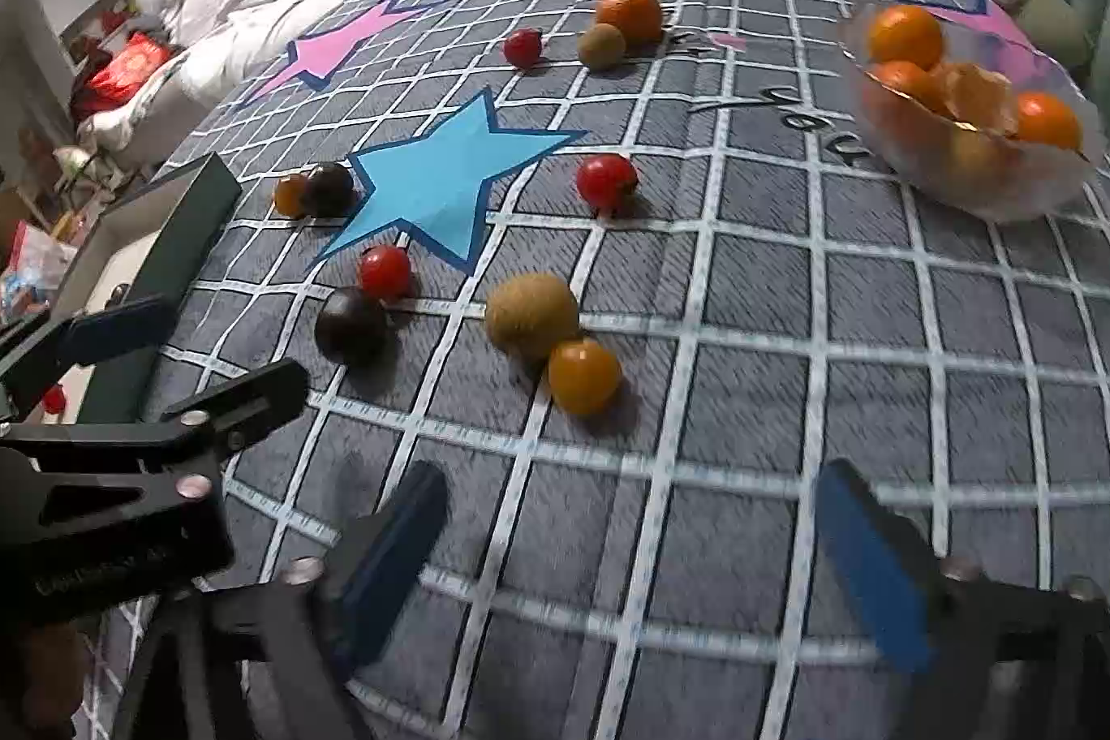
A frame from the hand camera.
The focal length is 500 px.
[INFO] camera range to the tan fruit: 5in
[INFO] the orange tomato z distance from camera: 5in
